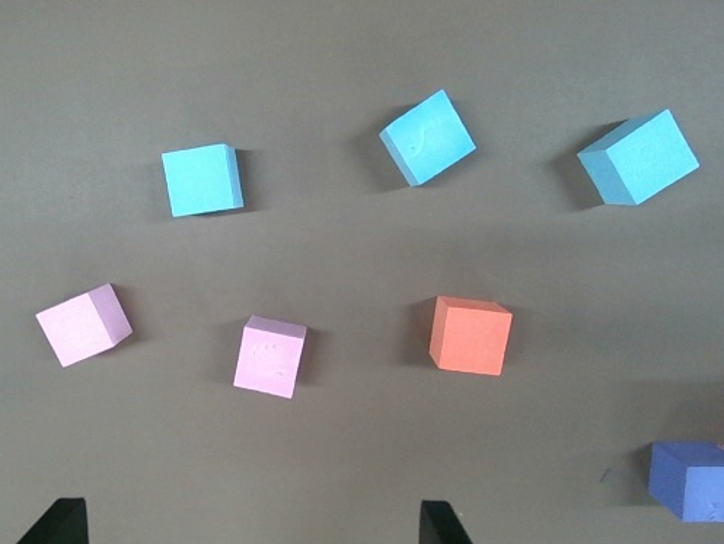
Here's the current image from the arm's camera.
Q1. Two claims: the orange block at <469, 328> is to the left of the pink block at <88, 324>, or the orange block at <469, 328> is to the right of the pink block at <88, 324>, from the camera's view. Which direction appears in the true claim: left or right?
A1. right

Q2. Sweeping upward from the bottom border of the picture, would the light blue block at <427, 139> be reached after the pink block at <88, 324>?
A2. yes

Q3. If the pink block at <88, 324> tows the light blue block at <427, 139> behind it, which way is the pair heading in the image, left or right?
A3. left

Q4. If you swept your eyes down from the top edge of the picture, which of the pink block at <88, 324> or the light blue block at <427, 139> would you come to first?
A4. the light blue block

